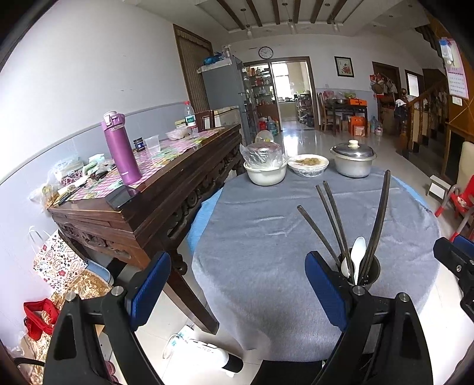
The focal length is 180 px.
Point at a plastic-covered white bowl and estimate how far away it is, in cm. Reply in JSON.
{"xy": [267, 177], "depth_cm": 69.4}
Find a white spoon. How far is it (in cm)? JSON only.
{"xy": [358, 251], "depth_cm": 24.8}
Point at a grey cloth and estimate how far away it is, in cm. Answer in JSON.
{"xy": [254, 245], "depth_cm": 46.2}
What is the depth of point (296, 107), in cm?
442.5
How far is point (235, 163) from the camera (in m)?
1.068
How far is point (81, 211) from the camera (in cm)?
41.3
